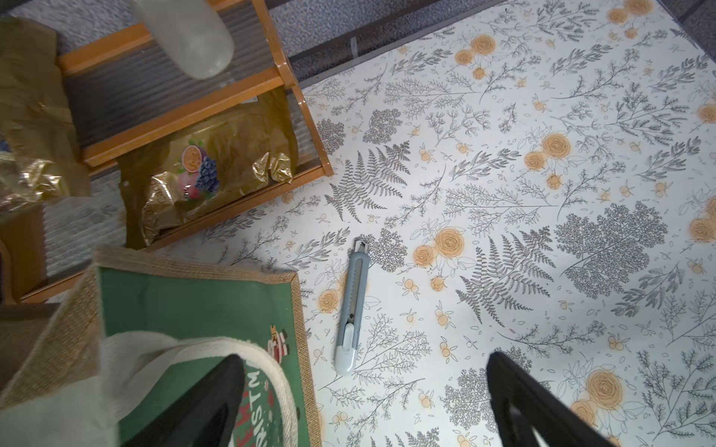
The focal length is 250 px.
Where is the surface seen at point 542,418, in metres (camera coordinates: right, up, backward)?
(0.047, -0.048, -0.066)

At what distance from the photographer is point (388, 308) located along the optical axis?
1.133 ft

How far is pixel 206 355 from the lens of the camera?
17.7 cm

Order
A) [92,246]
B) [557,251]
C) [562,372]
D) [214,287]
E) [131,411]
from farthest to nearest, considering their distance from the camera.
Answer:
[92,246] → [557,251] → [562,372] → [214,287] → [131,411]

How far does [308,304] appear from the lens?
0.355m

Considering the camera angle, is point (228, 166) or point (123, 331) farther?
point (228, 166)

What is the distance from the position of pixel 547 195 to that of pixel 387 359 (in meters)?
0.314

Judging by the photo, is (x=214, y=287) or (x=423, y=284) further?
(x=423, y=284)

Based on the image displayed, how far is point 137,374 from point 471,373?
335 millimetres

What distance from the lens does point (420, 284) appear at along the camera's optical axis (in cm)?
35.0

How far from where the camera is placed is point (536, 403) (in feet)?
0.227

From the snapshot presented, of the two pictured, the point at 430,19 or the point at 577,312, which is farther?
the point at 430,19

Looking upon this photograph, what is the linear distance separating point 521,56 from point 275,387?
1.845 ft

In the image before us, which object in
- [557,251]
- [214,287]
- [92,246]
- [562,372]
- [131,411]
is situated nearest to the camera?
[131,411]

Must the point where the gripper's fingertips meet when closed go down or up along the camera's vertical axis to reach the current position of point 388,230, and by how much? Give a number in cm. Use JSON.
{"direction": "up", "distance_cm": 3.9}

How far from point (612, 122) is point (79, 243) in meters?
0.856

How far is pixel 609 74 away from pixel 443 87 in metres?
0.260

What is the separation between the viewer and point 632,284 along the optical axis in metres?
0.327

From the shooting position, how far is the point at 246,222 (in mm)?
391

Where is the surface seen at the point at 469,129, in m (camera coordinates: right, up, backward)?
(0.171, 0.138, -0.399)

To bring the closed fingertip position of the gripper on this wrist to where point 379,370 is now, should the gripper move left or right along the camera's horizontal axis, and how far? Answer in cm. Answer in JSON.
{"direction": "right", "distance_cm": 2.2}

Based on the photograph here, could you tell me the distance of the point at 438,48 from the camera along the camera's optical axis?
44.1cm

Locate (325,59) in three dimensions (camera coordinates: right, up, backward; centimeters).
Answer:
(-6.4, 26.5, -43.8)

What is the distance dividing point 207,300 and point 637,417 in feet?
1.587

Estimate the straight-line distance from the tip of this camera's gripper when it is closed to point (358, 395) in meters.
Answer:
0.278

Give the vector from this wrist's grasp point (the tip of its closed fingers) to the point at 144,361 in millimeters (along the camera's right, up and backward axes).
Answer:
(-121, -22, -44)

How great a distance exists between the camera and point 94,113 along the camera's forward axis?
0.268m
